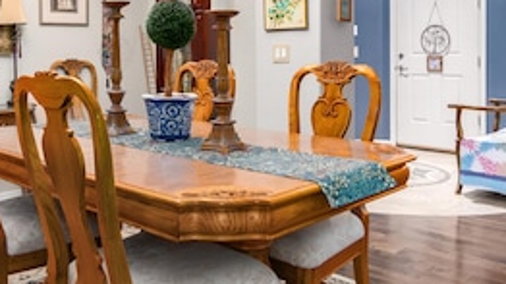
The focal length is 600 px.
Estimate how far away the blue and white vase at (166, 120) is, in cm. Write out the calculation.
Edge pixels: (143, 102), (195, 102)
True size ≈ 18.6 cm
Apparent size = 195 − 143 = 52 px
Distance from the camera = focal length × true size / apparent size = 600 × 18.6 / 52 = 214.6 cm
